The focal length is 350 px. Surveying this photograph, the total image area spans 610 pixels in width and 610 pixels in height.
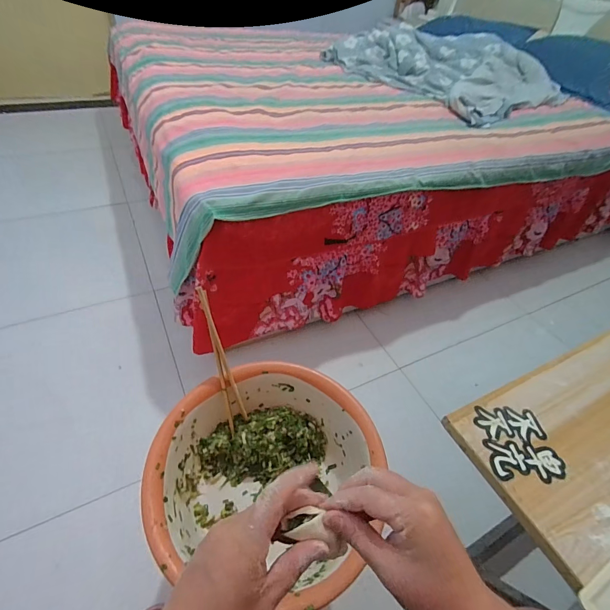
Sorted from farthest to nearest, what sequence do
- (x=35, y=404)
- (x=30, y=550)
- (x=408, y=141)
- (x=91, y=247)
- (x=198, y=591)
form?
(x=91, y=247), (x=408, y=141), (x=35, y=404), (x=30, y=550), (x=198, y=591)

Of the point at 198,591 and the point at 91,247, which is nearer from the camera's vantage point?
the point at 198,591

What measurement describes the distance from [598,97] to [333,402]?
6.724 ft

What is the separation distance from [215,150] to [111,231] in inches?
33.75

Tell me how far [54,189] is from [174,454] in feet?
5.214

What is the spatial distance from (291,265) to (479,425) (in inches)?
23.54

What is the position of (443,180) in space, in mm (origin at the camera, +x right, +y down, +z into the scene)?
(369, -333, 927)

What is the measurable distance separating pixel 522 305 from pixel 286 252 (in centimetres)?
99.9

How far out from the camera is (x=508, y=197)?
109.3 cm

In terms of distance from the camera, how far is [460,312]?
4.160 ft

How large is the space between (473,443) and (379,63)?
166.7cm

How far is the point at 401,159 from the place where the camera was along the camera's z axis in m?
0.923

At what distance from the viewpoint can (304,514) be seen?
0.884 ft

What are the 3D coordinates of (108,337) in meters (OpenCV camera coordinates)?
(-0.581, 0.097, 1.026)

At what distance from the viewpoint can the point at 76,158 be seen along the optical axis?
1766 millimetres

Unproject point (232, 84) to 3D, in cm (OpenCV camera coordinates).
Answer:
(-23.9, -72.7, 114.4)

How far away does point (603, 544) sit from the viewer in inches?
11.54

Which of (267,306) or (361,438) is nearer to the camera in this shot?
(361,438)

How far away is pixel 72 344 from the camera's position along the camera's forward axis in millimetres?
996

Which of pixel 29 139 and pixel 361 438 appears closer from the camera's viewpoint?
pixel 361 438

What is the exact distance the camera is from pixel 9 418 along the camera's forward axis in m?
0.813

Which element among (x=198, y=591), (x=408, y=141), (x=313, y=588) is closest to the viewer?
(x=198, y=591)

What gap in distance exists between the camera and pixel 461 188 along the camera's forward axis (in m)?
0.972
